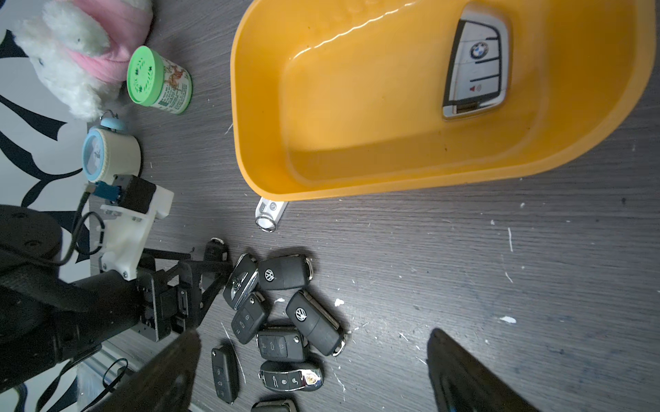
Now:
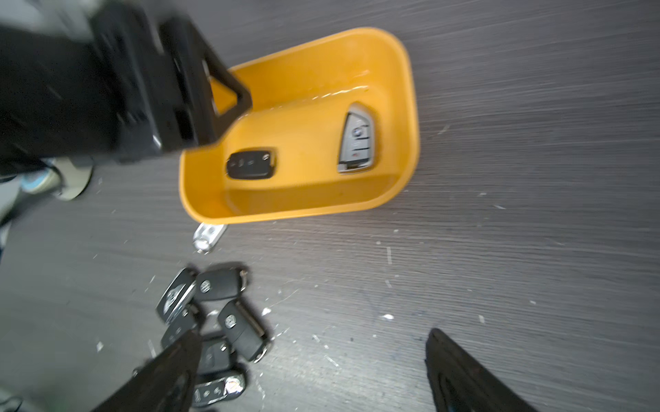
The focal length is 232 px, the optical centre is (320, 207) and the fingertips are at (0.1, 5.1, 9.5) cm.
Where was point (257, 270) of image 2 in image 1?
[324, 257]
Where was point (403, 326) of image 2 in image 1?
[533, 333]
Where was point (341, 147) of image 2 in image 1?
[451, 77]
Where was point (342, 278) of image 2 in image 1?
[436, 269]
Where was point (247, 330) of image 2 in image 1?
[320, 322]
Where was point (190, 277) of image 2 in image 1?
[252, 263]
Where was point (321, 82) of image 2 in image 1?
out of view
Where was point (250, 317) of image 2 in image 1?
[321, 308]
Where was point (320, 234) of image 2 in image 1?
[403, 213]
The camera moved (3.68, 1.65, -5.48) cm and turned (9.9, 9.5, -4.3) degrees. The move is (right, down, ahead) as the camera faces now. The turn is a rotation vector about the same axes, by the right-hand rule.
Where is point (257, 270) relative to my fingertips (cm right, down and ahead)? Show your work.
Match in image 1: (324, 257)
Lens distortion: small
With the camera's turn undone = (324, 257) rotated by (-9.9, -9.5, 4.3) degrees = (279, 301)
Parallax in y = 301 - 270 = 31 px
Pixels from centre = 301 - 207 = 94 px
Depth = (focal length × move down - pixels from centre × move ahead) / parallax = (232 × 1.65 - 94 × (-5.48)) / 31 = (382.8 - (-515.12)) / 31 = 897.92 / 31 = 29.0 cm
Right of the camera ≈ -7.9 cm
Down from the camera ≈ 7.4 cm
From the fingertips = (right, down, depth) - fingertips = (-7.9, 7.4, 29.0) - (0.1, 5.1, 9.5) = (-8.0, 2.3, 19.5) cm
Between the fingers? no
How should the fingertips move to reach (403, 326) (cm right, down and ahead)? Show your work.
Match in image 1: (533, 333)
Lens distortion: small
With the camera's turn undone = (533, 333) rotated by (-9.9, -9.5, 4.3) degrees = (479, 384)
Parallax in x = 479 - 403 = 76 px
Pixels from centre = 479 - 320 = 159 px
Depth = (focal length × move right - pixels from centre × move ahead) / parallax = (232 × 3.68 - 159 × (-5.48)) / 76 = (853.76 - (-871.32)) / 76 = 1725.08 / 76 = 22.7 cm
Right of the camera ≈ 8.2 cm
Down from the camera ≈ 10.9 cm
From the fingertips = (right, down, depth) - fingertips = (8.2, 10.9, 22.7) - (0.1, 5.1, 9.5) = (8.1, 5.8, 13.2) cm
Between the fingers? no
